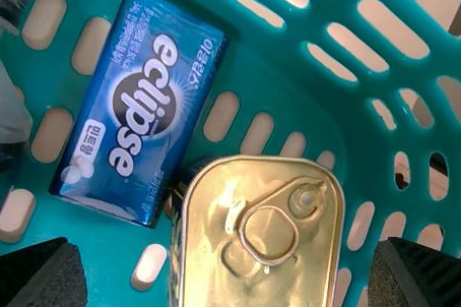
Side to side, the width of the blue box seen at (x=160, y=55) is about 1.4 inches.
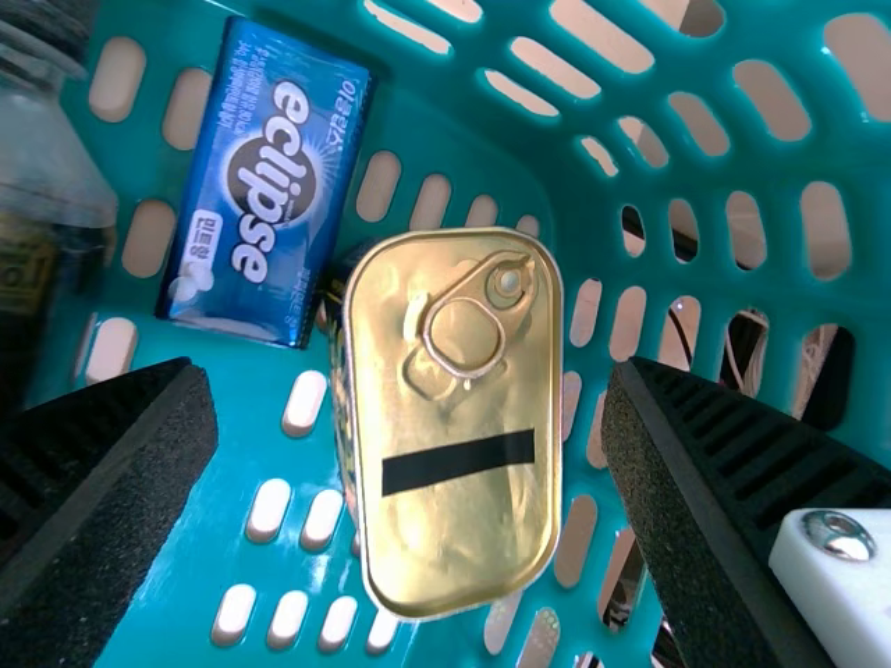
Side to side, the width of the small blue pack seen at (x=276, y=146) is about 1.4 inches.
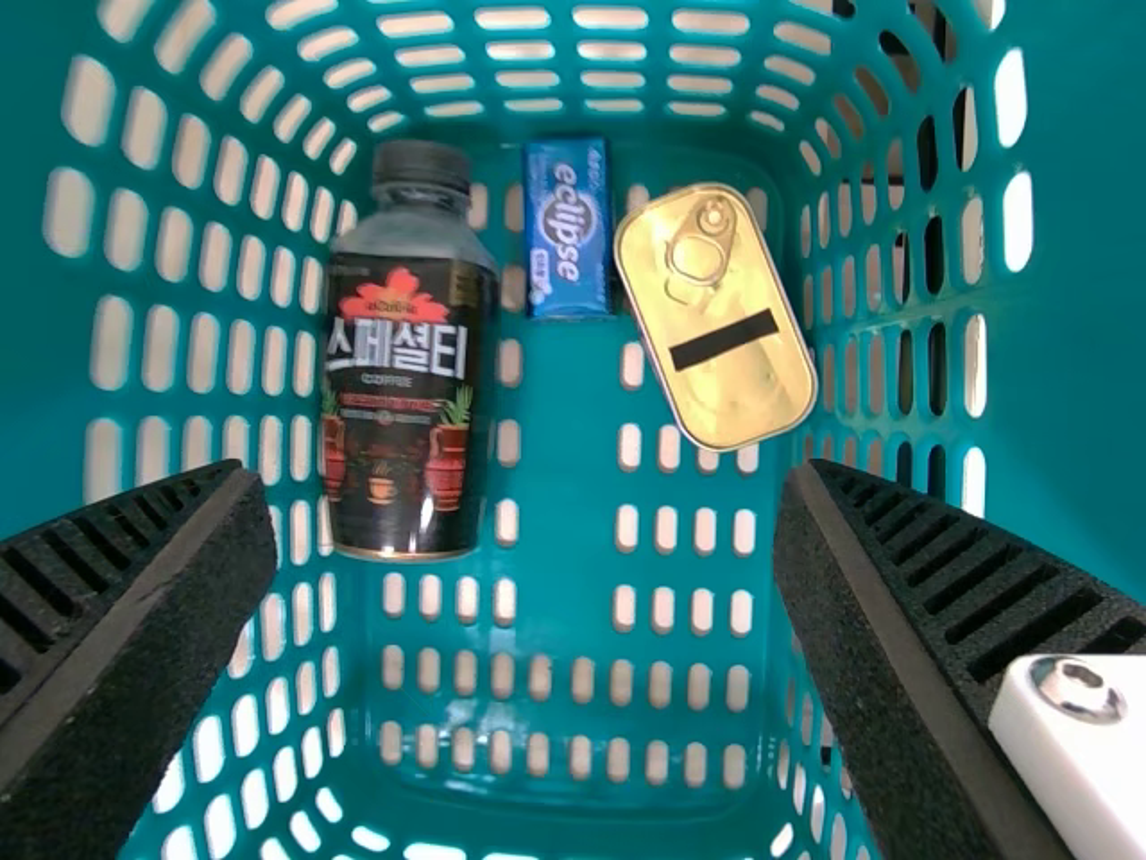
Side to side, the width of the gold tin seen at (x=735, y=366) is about 2.2 inches.
